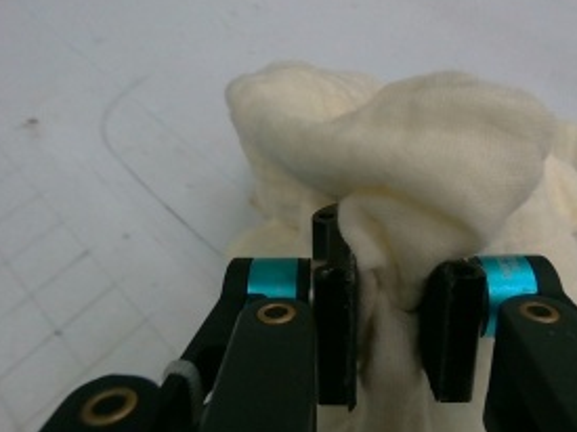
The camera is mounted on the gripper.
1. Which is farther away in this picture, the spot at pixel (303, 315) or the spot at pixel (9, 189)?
Farther: the spot at pixel (9, 189)
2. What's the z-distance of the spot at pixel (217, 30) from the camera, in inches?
It's roughly 9.4 inches from the lens.
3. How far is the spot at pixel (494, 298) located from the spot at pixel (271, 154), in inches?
Looks like 2.6 inches.
